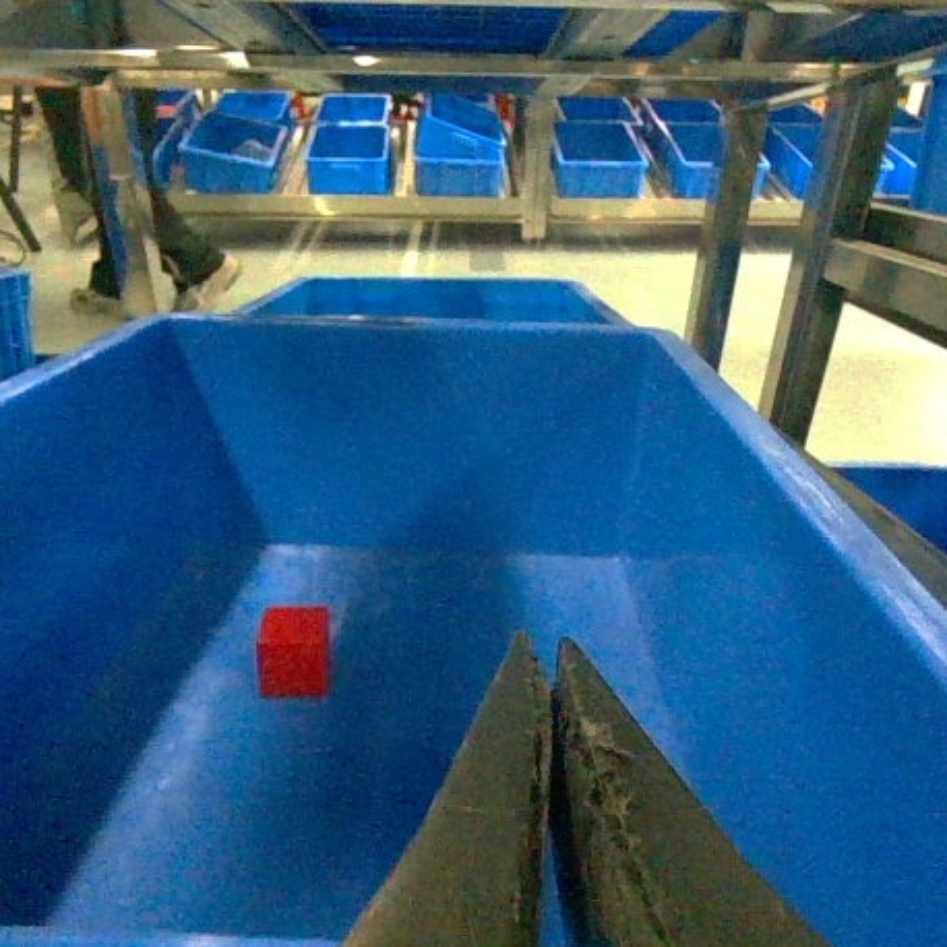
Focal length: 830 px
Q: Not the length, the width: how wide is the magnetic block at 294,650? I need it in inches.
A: Roughly 1.5 in.
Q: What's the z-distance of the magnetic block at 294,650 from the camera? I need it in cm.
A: Roughly 43.5 cm.
